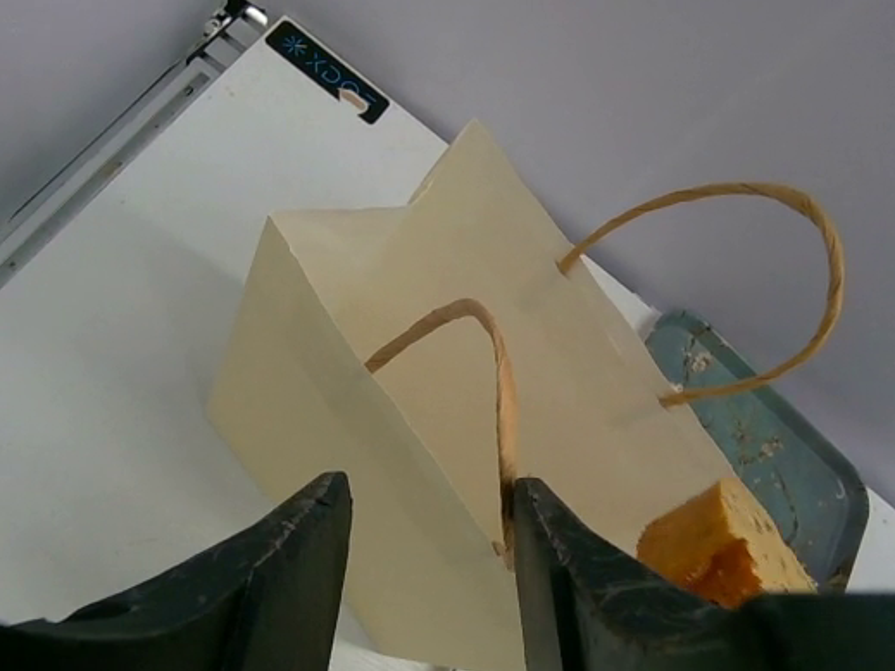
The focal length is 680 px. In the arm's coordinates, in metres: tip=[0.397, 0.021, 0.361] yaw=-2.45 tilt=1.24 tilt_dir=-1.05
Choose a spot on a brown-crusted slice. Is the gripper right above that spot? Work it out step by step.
Brown-crusted slice: pixel (716, 539)
Where the gripper would land: (222, 586)
Gap right in the picture ≈ 0.065 m
Gap up in the picture ≈ -0.010 m (as if seen from straight overhead; perspective puts the point's pixel above the landing spot)
Picture right, in the arm's axes = (cos(yaw), sin(yaw)) = (cos(-2.45), sin(-2.45)) = (-0.770, -0.638)
Picture up, in the arm's axes = (-sin(yaw), cos(yaw)) = (0.638, -0.770)
Move = gap right × picture right + gap up × picture up = 0.065 × (-0.770, -0.638) + (-0.010) × (0.638, -0.770) = (-0.056, -0.034) m
Target = tip + move = (0.397, 0.021) + (-0.056, -0.034) = (0.341, -0.013) m
Distance to move = √((-0.056)² + (-0.034)²) = 0.066 m
Lined up (within 0.02 m)? 0.066 ≥ 0.02, so no
